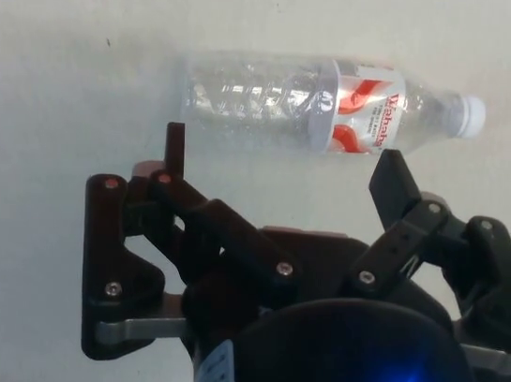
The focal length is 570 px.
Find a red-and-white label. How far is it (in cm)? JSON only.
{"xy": [370, 101], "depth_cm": 39.9}
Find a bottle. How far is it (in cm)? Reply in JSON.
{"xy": [324, 104], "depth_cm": 39.9}
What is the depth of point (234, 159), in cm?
48.5
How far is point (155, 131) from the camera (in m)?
0.467
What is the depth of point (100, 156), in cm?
47.9
